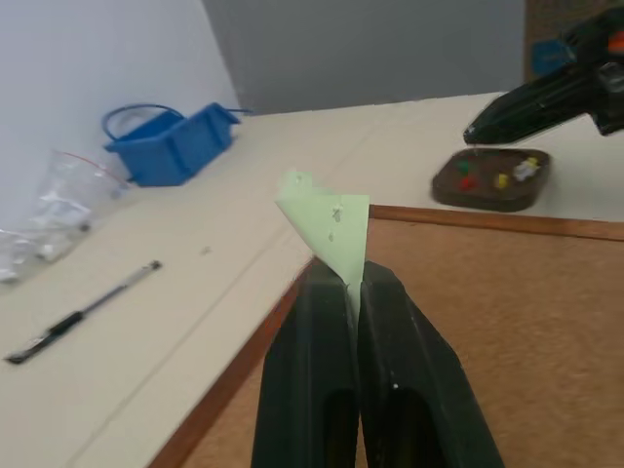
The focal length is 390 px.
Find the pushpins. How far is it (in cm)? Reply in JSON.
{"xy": [467, 181], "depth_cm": 35.1}
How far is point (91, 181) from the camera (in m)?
0.617
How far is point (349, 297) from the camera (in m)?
0.081
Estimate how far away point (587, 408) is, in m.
0.171
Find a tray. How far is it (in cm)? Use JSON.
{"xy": [487, 202], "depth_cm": 32.3}
